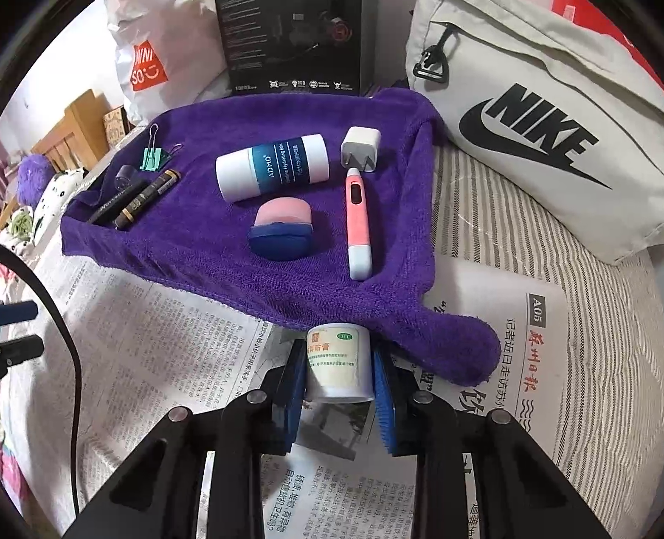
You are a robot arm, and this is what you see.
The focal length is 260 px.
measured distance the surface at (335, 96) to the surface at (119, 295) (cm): 25.9
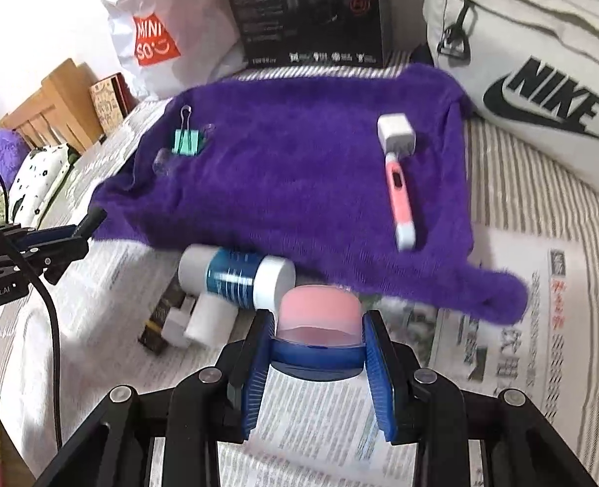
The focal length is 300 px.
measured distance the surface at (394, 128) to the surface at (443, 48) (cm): 11.0
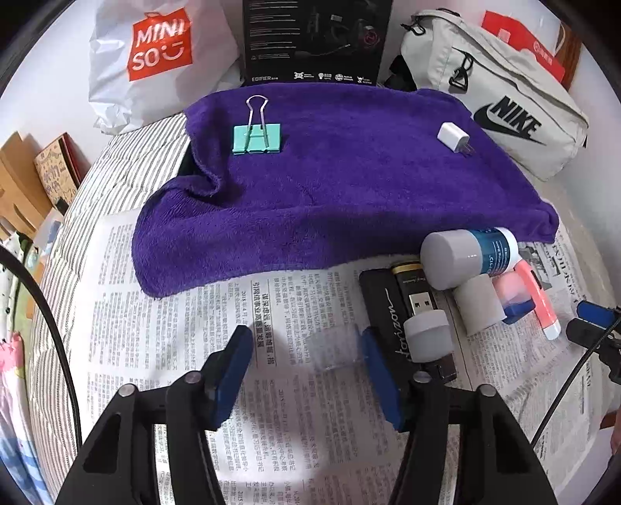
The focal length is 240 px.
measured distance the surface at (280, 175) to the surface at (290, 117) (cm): 10.5
